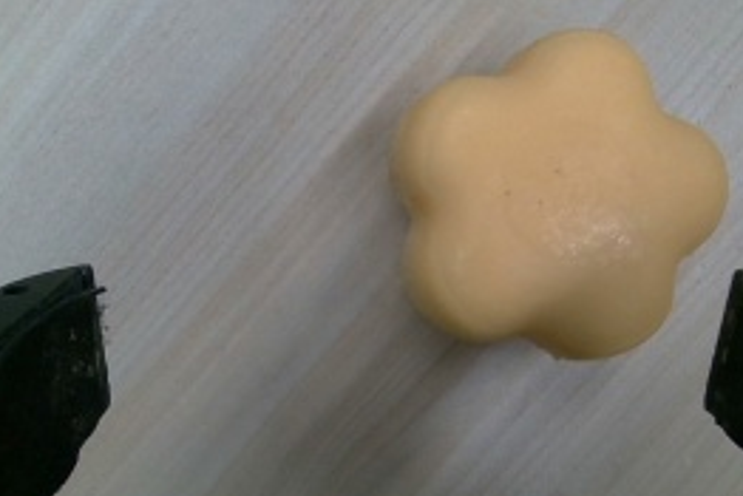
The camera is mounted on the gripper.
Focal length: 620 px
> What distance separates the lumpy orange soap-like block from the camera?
11.0 cm, roughly.
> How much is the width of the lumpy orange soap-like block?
Close to 6.2 cm.
